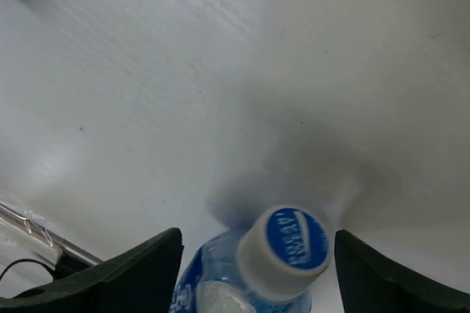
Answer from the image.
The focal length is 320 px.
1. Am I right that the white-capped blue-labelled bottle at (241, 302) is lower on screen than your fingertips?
yes
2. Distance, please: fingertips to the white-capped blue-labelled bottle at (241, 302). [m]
about 0.037 metres
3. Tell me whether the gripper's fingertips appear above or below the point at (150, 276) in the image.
above
